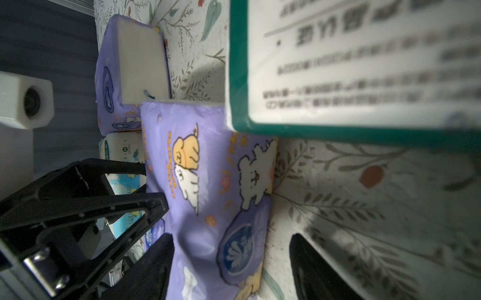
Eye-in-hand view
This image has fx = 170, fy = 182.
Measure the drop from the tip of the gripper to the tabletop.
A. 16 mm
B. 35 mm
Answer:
B
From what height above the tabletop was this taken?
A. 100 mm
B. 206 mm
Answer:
A
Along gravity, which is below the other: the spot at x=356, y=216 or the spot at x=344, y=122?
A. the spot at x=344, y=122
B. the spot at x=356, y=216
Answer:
B
